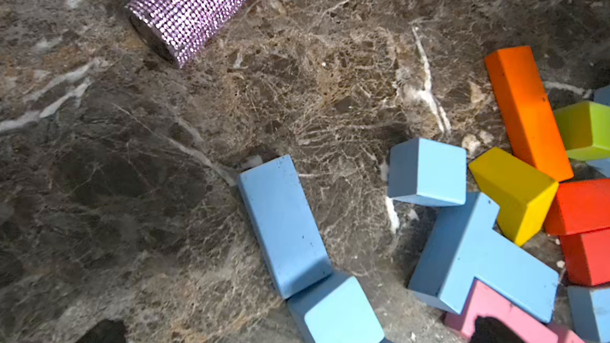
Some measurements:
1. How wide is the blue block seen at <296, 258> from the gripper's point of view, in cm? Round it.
3
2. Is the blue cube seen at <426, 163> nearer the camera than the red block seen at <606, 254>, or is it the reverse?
blue cube
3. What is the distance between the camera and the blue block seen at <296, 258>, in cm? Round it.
17
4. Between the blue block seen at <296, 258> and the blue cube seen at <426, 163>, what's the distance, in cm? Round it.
8
